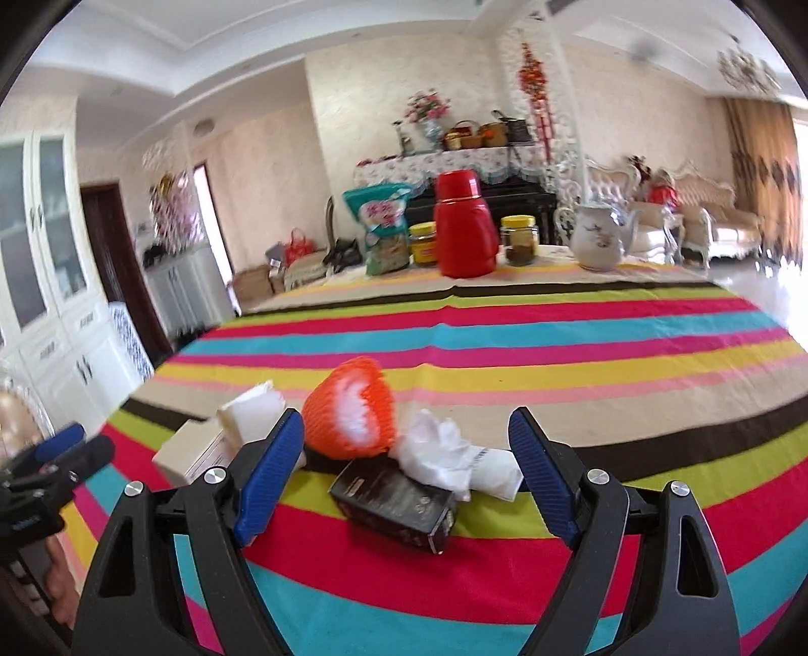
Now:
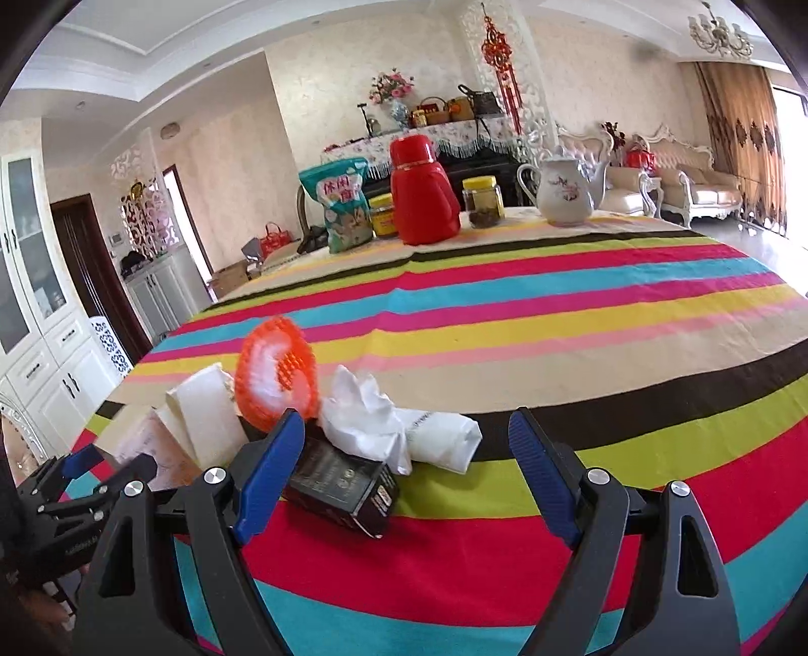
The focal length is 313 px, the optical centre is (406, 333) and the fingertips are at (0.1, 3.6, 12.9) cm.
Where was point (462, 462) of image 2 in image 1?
[512, 493]
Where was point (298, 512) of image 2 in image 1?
[363, 531]
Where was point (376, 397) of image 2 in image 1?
[456, 439]
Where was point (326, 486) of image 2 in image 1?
[403, 511]
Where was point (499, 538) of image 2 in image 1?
[539, 554]
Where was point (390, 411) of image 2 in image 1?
[466, 450]
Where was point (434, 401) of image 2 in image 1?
[481, 436]
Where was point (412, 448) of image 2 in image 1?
[472, 480]
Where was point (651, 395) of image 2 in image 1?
[665, 443]
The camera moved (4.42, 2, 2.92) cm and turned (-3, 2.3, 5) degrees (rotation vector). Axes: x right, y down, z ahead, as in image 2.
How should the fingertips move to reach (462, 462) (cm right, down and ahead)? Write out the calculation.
Same point in image 1: (512, 493)
Lens distortion: too large to triangulate
Estimated depth ≈ 17.8 cm
Right of the camera ≈ 3.4 cm
Down from the camera ≈ 7.9 cm
Offset = (right, down, depth) − fingertips = (3.4, 7.9, 17.8) − (0.1, 3.6, 12.9) = (3.3, 4.3, 4.9) cm
Would the fingertips close on that exact spot? no
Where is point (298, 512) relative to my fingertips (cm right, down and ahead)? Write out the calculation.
Same point in image 1: (363, 531)
Lens distortion: too large to triangulate
Estimated depth ≈ 18.0 cm
Right of the camera ≈ -7.5 cm
Down from the camera ≈ 12.3 cm
Offset = (right, down, depth) − fingertips = (-7.5, 12.3, 18.0) − (0.1, 3.6, 12.9) = (-7.6, 8.7, 5.1) cm
Would the fingertips close on that exact spot? no
